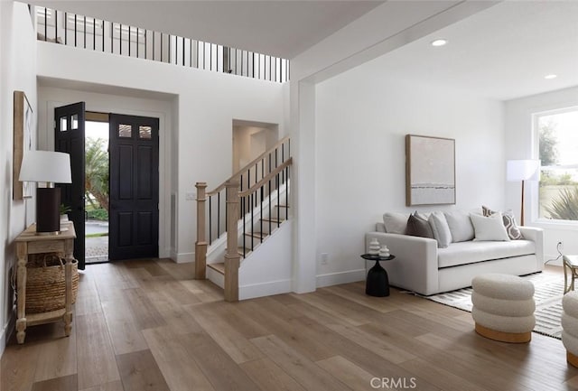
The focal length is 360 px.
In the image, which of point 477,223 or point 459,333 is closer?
point 459,333

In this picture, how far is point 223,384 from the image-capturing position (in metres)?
2.10

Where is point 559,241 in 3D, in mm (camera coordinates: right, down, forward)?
(4271, 727, 5656)

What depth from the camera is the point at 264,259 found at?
3.94m

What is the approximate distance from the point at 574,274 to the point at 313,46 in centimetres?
340

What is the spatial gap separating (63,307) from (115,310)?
0.50 meters

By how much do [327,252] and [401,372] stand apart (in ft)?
7.20

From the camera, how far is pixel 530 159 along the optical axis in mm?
5953

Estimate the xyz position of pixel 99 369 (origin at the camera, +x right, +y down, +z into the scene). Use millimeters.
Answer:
(-1197, 1102, 2266)

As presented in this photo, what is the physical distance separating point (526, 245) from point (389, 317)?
2762 mm

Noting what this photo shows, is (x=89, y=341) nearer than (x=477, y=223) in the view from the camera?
Yes

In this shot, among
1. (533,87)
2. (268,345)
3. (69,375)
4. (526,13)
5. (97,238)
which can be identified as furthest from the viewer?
(97,238)

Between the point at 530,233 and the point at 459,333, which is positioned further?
the point at 530,233

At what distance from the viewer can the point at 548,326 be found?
3035 mm

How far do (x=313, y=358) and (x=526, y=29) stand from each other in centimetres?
362

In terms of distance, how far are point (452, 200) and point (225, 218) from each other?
11.9ft

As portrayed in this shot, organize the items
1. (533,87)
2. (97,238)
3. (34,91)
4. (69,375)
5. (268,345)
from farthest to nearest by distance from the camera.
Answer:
(97,238), (533,87), (34,91), (268,345), (69,375)

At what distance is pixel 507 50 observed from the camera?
399 centimetres

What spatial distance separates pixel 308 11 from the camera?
299 cm

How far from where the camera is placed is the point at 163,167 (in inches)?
239

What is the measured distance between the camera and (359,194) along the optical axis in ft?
15.4

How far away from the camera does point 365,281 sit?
15.0 ft

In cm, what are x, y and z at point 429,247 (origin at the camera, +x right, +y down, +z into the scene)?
(150, 56, 381)
